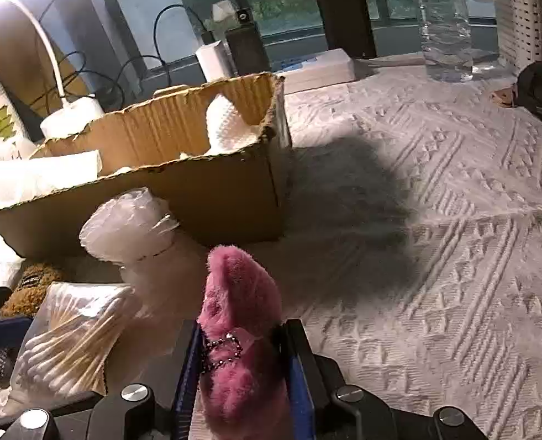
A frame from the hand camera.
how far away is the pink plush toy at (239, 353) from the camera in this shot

about 10.0 cm

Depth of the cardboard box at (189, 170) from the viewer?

about 16.8 cm

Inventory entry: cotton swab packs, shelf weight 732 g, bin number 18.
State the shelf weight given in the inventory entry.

732 g

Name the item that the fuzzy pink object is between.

The dark gripper's two fingers

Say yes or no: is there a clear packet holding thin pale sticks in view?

Yes, there is a clear packet of thin pale sticks at the lower left.

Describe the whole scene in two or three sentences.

A dark gripper at the bottom of the view is around a fuzzy pink object, above a pale patterned cloth surface. An open cardboard box with white items in it stands behind, with a clear packet of thin pale sticks at the lower left. Cables and a clear container are visible in the background near a window.

